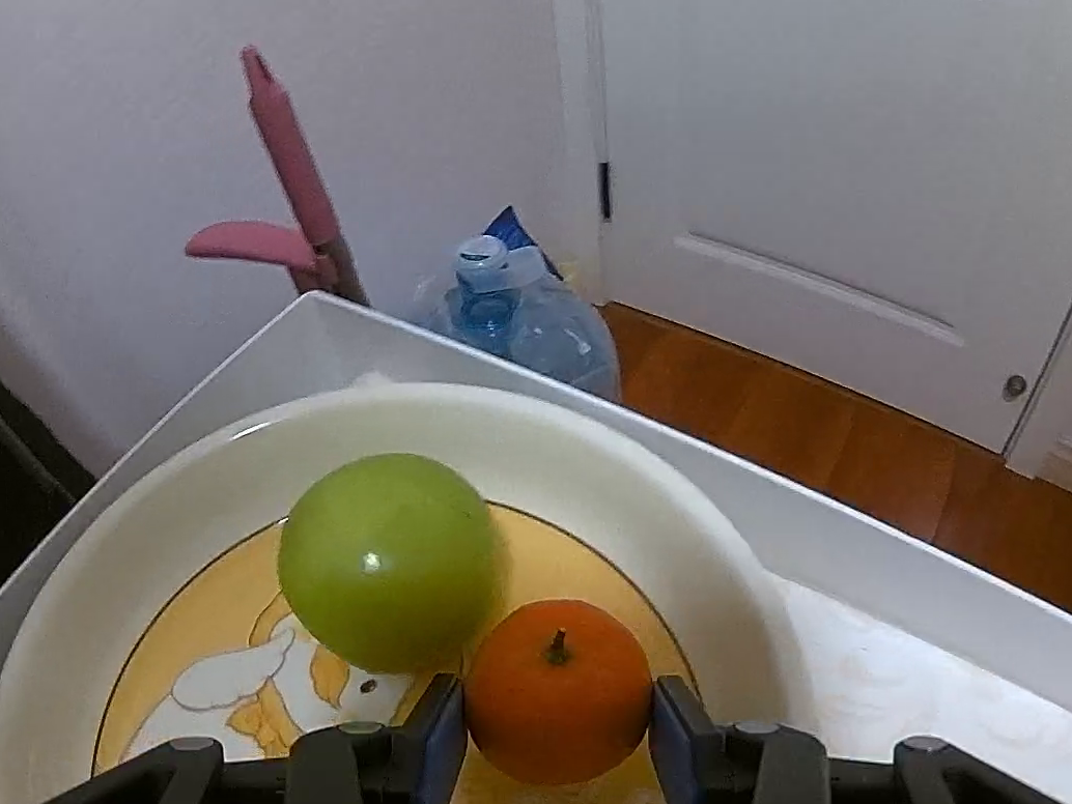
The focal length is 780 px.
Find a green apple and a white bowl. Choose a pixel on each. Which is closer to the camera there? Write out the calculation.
Green apple: at (388, 549), depth ~ 16.1 cm
White bowl: at (532, 455), depth ~ 20.9 cm
Comparison: 16.1 < 20.9
Closer to the camera: green apple
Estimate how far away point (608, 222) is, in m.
1.271
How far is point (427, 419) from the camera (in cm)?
21.4
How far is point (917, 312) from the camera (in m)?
1.055
